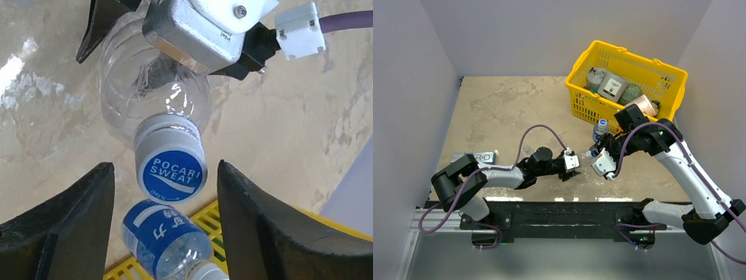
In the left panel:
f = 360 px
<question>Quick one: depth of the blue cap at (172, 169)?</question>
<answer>Approximately 14.4 cm</answer>
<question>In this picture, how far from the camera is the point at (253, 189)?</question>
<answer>Approximately 11.3 cm</answer>
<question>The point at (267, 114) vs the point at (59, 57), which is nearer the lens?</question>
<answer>The point at (59, 57)</answer>
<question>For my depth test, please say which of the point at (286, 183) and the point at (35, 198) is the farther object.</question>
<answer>The point at (286, 183)</answer>
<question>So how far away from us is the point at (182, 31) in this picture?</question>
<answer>Approximately 14.9 cm</answer>
